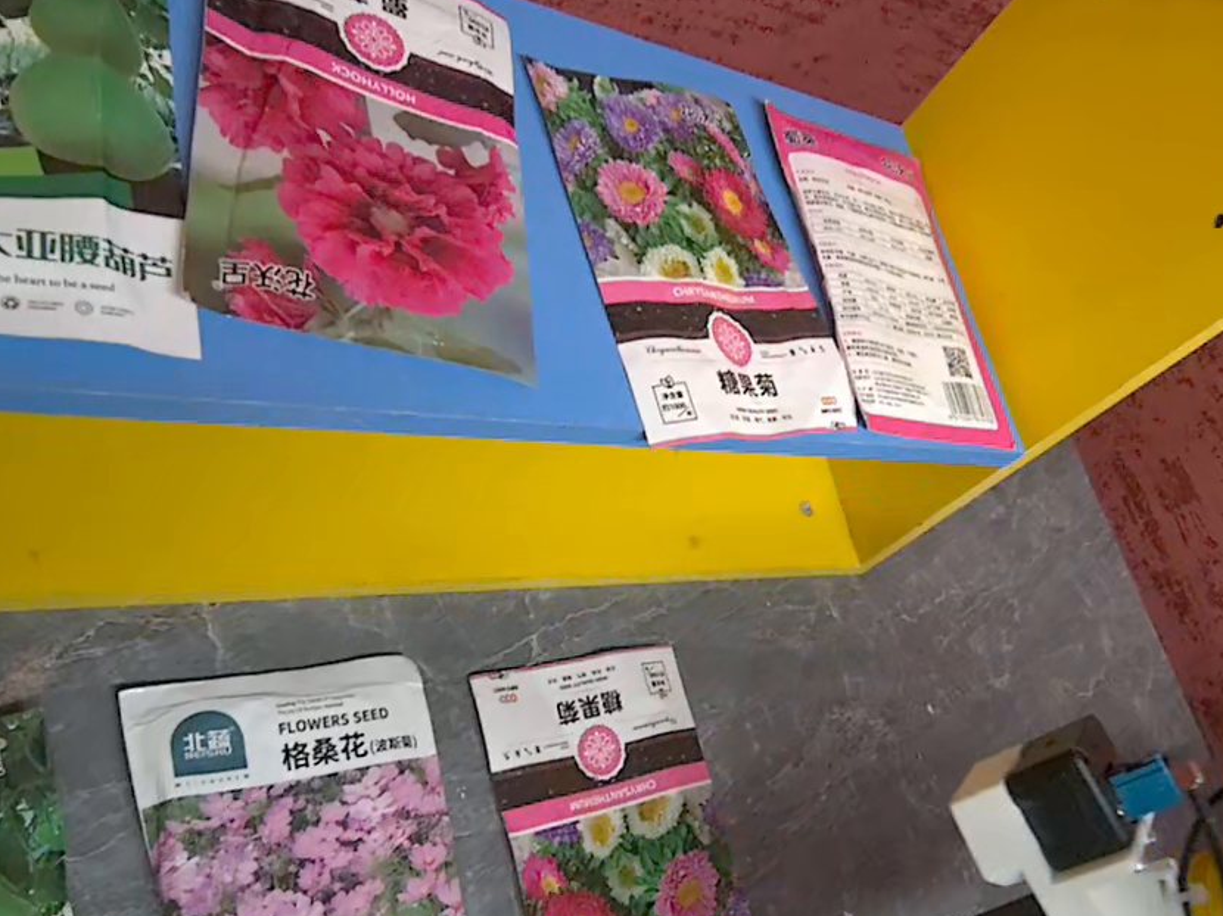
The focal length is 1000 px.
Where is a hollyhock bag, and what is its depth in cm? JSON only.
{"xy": [367, 150], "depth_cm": 34.6}
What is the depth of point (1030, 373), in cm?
50.3
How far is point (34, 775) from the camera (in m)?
0.34
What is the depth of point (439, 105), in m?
0.37
